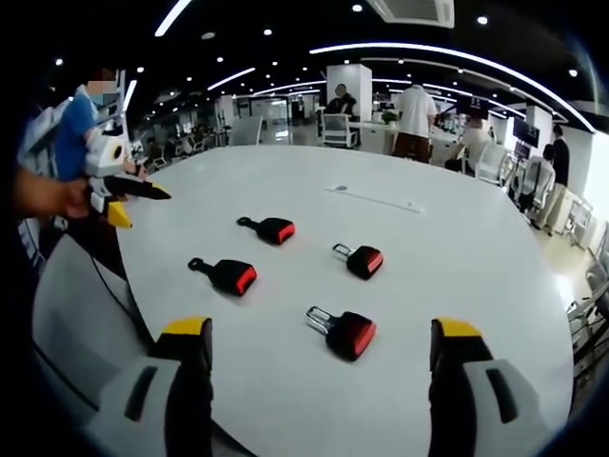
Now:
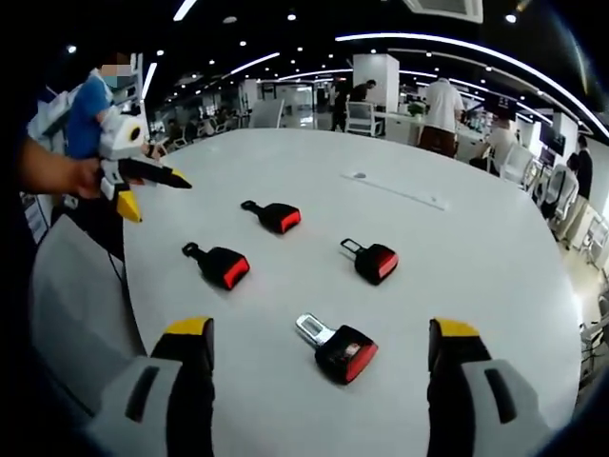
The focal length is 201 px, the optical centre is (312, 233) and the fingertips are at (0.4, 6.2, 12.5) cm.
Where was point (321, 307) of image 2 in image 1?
[323, 301]
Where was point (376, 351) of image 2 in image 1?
[375, 330]
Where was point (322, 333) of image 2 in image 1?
[327, 321]
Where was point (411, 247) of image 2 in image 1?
[395, 248]
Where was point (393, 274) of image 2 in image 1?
[380, 269]
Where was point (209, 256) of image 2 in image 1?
[217, 268]
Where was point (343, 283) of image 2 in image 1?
[338, 279]
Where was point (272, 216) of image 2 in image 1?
[269, 230]
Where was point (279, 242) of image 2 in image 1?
[277, 251]
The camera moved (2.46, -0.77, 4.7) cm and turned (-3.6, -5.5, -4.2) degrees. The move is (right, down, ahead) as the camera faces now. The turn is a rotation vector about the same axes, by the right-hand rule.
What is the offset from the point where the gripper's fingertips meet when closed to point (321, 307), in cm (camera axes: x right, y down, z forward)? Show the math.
Same point in image 1: (323, 301)
Lens distortion: small
With the camera's turn undone = (323, 301) rotated by (3.6, 5.5, 4.2) degrees = (338, 289)
Shift in y = 289 - 307 = -18 px
Pixels from centre = 289 - 233 = 56 px
Depth = (focal length · move down - pixels from centre · move ahead) / shift = (201 · (-0.77) - 56 · 4.7) / (-18) = (-154.77 - 263.2) / (-18) = -417.97 / (-18) = 23.2 cm
Right of the camera ≈ 1.0 cm
Down from the camera ≈ 9.0 cm
From the fingertips = (right, down, depth) - fingertips = (1.0, 9.0, 23.2) - (0.4, 6.2, 12.5) = (0.6, 2.8, 10.7) cm
Between the fingers? no
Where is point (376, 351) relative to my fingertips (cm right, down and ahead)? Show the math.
Same point in image 1: (375, 330)
Lens distortion: too large to triangulate
Depth by eye ≈ 16.7 cm
Right of the camera ≈ 6.3 cm
Down from the camera ≈ 11.7 cm
From the fingertips = (right, down, depth) - fingertips = (6.3, 11.7, 16.7) - (0.4, 6.2, 12.5) = (5.9, 5.5, 4.2) cm
Between the fingers? no
